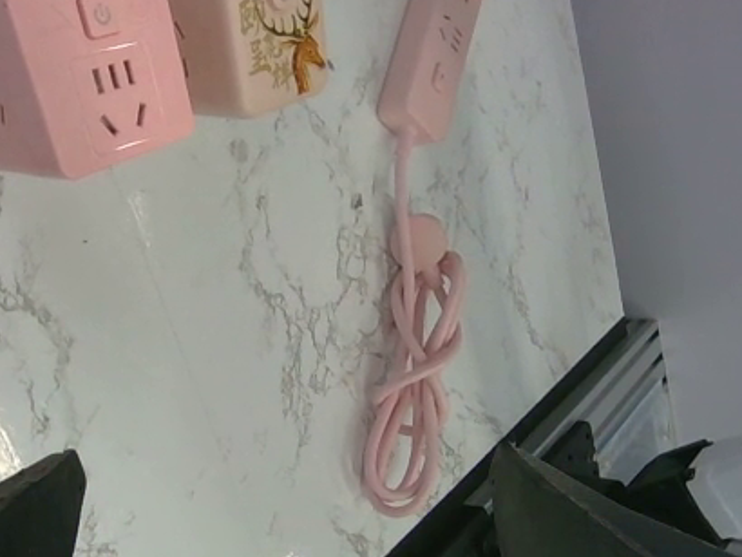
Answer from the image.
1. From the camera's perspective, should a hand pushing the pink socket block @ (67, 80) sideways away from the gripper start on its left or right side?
right
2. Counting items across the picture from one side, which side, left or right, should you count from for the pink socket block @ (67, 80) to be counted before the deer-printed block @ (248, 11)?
left
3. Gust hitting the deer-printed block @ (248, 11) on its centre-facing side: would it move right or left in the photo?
left
